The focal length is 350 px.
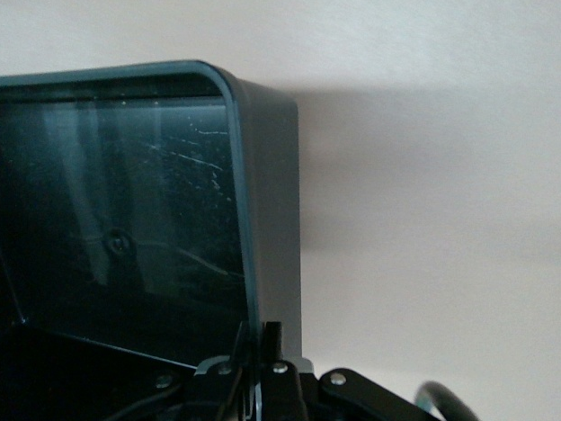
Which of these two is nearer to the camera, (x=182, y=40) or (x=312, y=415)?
(x=312, y=415)

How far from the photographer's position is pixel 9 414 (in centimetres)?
23.9

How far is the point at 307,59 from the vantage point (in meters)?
0.25

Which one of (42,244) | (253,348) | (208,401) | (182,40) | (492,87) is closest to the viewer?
(208,401)

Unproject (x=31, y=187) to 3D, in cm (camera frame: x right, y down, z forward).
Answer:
(-19.5, -1.8, 27.2)

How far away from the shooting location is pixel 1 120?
0.834ft

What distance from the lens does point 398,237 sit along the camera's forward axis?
11.32 inches

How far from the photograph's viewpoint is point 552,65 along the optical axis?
8.90 inches

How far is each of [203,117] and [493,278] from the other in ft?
0.86

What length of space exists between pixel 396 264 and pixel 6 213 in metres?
0.33

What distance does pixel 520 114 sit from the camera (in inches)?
9.43

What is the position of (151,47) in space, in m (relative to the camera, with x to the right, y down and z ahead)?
(-0.098, -0.125, 0.266)

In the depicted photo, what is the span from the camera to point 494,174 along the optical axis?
0.842 ft

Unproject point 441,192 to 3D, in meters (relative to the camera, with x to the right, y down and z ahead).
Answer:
(0.126, -0.014, 0.269)

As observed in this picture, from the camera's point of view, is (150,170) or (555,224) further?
(555,224)

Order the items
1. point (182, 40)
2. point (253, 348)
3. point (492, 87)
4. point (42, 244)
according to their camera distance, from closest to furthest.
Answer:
point (253, 348), point (492, 87), point (182, 40), point (42, 244)

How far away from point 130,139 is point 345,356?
0.902 feet

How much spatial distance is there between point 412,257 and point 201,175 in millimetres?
186

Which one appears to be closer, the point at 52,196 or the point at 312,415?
the point at 312,415

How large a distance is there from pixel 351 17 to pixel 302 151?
0.10m

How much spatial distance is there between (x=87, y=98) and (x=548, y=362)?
0.43m

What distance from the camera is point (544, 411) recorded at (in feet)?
1.07

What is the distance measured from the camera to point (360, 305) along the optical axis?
1.040ft
